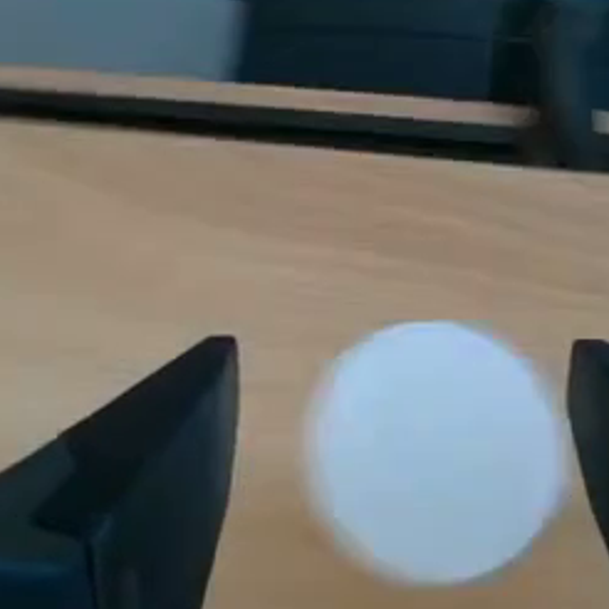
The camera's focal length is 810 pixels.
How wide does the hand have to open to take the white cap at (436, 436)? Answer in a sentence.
The real width of the white cap at (436, 436) is roughly 0.043 m.

